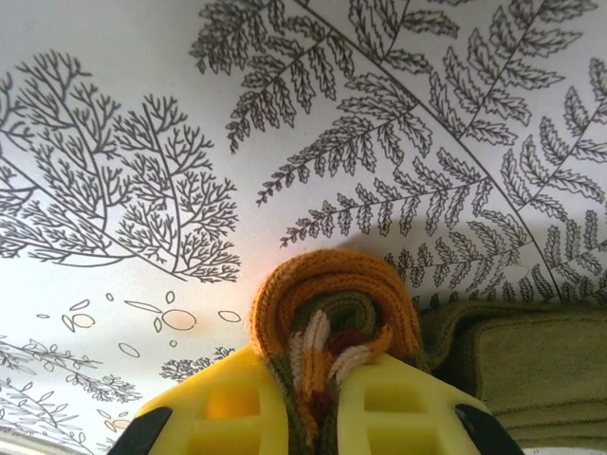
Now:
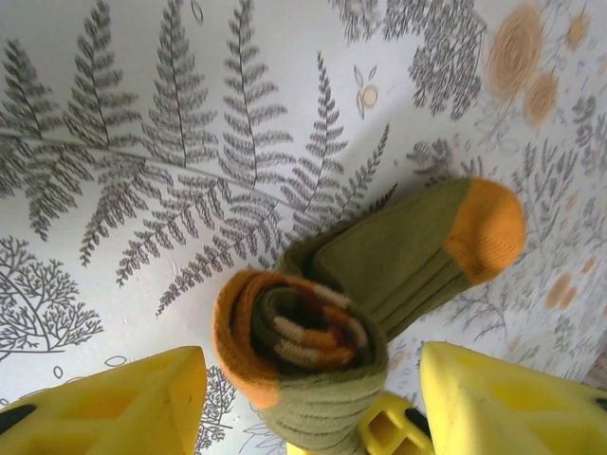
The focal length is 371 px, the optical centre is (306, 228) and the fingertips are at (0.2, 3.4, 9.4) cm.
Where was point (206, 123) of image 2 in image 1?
[534, 90]
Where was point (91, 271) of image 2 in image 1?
[261, 214]
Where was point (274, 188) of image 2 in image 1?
[542, 222]
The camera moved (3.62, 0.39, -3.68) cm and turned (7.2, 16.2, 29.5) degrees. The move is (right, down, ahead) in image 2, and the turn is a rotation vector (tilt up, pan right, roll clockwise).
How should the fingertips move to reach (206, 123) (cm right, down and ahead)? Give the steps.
In image 1: (534, 90)
Lens distortion: small
With the camera's turn undone = (534, 90) rotated by (-7.2, -16.2, -29.5) degrees = (335, 93)
Shift in x = 335 − 206 = 129 px
Pixels from centre = 335 − 306 = 29 px
Depth = (focal length × move right − pixels from centre × move ahead) ÷ shift = (371 × 3.62 − 29 × (-3.68)) ÷ 129 = (1343.02 − (-106.72)) ÷ 129 = 1449.74 ÷ 129 = 11.2 cm
Right of the camera = (x − centre x) × depth ÷ focal length = (206 − 306) × 11.2 ÷ 371 = -3.0 cm
Down from the camera = (y − centre y) × depth ÷ focal length = (123 − 228) × 11.2 ÷ 371 = -3.2 cm
From the fingertips = (right, down, depth) − fingertips = (-3.0, -3.2, 11.2) − (0.2, 3.4, 9.4) = (-3.2, -6.6, 1.8) cm
Between the fingers? no
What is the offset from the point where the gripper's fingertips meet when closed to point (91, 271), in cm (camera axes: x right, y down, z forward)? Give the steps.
In image 1: (261, 214)
Lens distortion: small
With the camera's turn undone = (261, 214) rotated by (-7.2, -16.2, -29.5) degrees = (163, 314)
Shift in x = 163 − 91 = 72 px
Pixels from centre = 163 − 306 = -143 px
Depth = (focal length × move right − pixels from centre × move ahead) ÷ shift = (371 × 3.62 − (-143) × (-3.68)) ÷ 72 = (1343.02 − 526.24) ÷ 72 = 816.78 ÷ 72 = 11.3 cm
Right of the camera = (x − centre x) × depth ÷ focal length = (91 − 306) × 11.3 ÷ 371 = -6.5 cm
Down from the camera = (y − centre y) × depth ÷ focal length = (271 − 228) × 11.3 ÷ 371 = 1.3 cm
From the fingertips = (right, down, depth) − fingertips = (-6.5, 1.3, 11.3) − (0.2, 3.4, 9.4) = (-6.7, -2.1, 1.9) cm
Between the fingers? no
